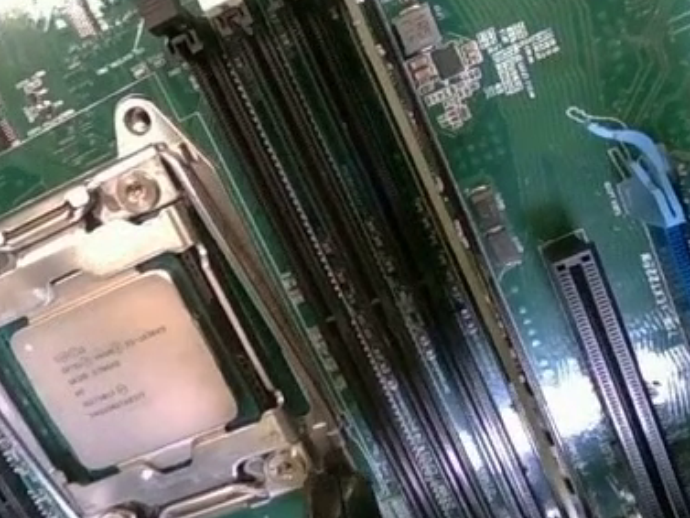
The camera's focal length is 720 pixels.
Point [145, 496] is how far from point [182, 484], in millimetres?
approx. 10 millimetres
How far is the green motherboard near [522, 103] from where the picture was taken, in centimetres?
approx. 14.1 centimetres
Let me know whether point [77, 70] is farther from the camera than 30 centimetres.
no
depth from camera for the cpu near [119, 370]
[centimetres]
approx. 15.3 centimetres
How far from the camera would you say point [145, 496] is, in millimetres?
approx. 164 millimetres
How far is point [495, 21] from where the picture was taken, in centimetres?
approx. 13.7 centimetres
